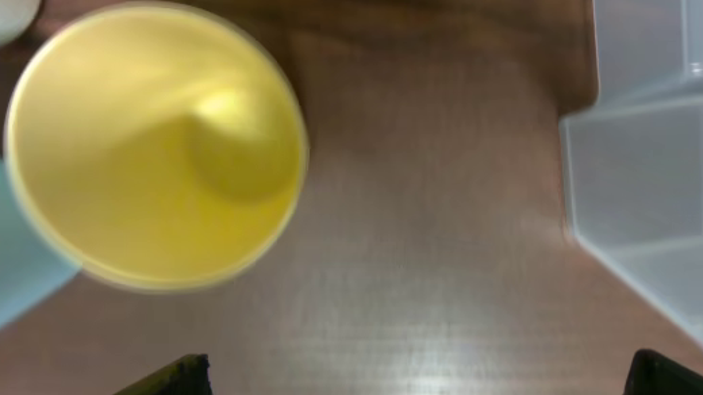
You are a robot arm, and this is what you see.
- If I poke the container at (702, 196) on its right side, will it slide toward the centre of the photo?
(A) yes
(B) no
- A
- If this photo were printed mirror-reversed across a two-page spread, which page would the container at (702, 196) be on, left or right?
(A) left
(B) right
- A
- Counting everything to the gripper's left as seen by the camera, is the yellow cup at (156, 142) one of the things counted?
(A) yes
(B) no
- A
